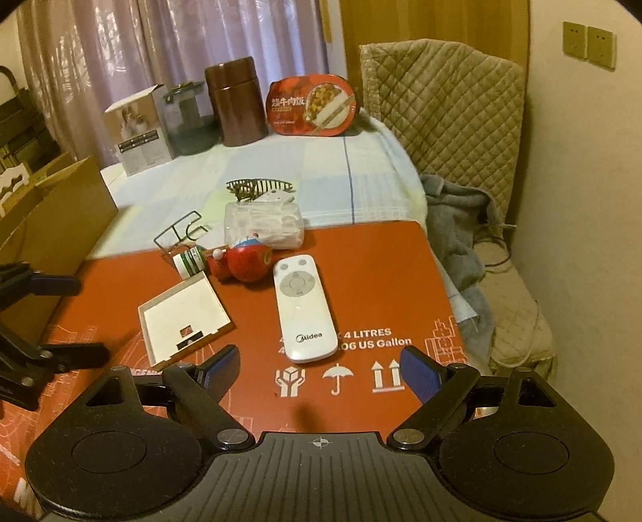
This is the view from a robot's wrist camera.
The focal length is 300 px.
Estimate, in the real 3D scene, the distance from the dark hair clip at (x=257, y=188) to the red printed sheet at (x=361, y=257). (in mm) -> It comes to 197 millimetres.
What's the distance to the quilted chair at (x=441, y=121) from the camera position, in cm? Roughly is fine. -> That's 59 centimetres.
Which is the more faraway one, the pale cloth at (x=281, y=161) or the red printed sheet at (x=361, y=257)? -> The pale cloth, it's more distant.
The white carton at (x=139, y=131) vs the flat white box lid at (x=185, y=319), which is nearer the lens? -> It looks like the flat white box lid is nearer.
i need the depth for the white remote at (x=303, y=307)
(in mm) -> 250 millimetres or so.
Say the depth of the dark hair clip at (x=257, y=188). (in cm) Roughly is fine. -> About 41 centimetres.
